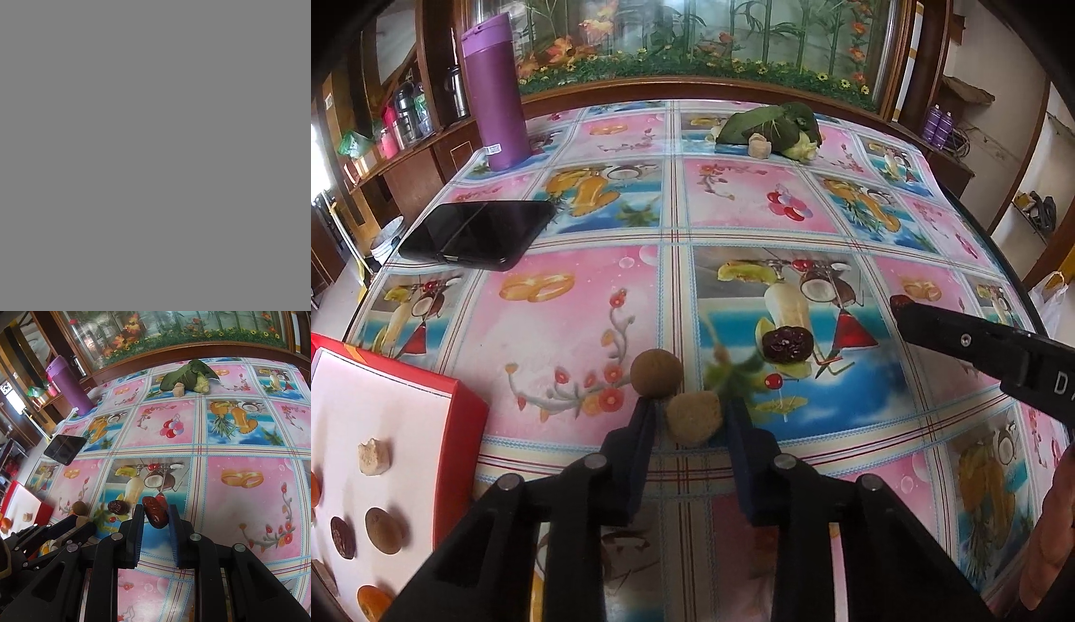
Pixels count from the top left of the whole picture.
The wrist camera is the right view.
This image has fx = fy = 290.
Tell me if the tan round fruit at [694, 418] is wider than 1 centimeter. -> yep
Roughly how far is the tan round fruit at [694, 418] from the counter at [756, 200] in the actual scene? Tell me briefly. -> I'd say 19.4 centimeters.
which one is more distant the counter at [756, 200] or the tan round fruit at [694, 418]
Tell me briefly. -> Probably the counter.
